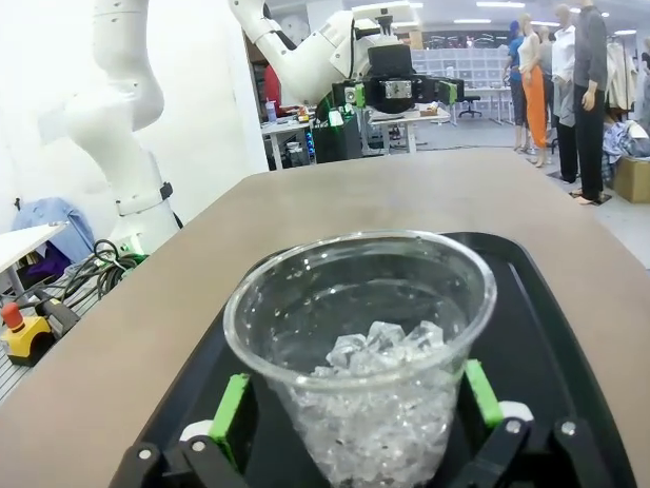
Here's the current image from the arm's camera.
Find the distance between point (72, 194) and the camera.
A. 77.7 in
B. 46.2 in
A.
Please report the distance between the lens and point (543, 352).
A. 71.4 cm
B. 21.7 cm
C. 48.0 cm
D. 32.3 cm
B.
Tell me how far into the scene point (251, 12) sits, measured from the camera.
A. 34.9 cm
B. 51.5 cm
B.
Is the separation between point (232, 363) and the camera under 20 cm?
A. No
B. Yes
A.
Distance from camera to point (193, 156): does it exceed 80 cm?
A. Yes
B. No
A.
